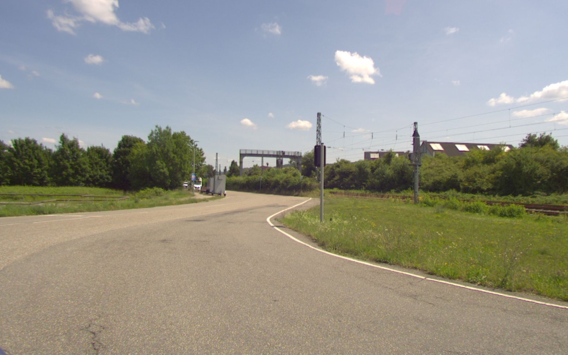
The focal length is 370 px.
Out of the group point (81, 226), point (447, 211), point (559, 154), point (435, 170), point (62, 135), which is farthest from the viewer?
point (62, 135)

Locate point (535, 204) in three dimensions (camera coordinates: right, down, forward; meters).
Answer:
(23.63, 2.43, 34.65)

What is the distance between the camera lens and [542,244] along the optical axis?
9998 millimetres

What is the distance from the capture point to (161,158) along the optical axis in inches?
2085

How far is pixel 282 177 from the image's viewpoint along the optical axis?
5398cm

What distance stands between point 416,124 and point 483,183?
1199cm

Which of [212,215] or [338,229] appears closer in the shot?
[338,229]

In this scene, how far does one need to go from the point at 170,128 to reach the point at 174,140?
6.85 feet

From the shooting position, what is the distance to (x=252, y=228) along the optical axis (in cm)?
1237

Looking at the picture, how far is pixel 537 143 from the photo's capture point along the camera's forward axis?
5310 cm

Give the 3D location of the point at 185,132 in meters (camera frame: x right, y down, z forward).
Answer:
(-17.46, -7.70, 65.76)

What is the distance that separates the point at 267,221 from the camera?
1537cm

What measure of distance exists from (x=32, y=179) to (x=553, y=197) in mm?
81618

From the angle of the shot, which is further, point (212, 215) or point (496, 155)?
point (496, 155)

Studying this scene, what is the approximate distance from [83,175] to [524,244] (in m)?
75.2

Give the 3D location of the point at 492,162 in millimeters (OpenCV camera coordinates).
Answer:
(30288, -2154, 53437)

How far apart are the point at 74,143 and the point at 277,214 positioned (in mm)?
64328

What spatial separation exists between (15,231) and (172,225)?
436 cm

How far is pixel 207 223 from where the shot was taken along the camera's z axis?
13.6 m

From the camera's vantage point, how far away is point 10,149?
68968mm

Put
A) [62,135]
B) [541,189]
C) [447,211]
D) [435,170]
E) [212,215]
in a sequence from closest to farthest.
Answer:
[212,215] < [447,211] < [541,189] < [435,170] < [62,135]

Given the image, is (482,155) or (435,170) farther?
(435,170)

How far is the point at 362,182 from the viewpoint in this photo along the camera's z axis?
73.7 m
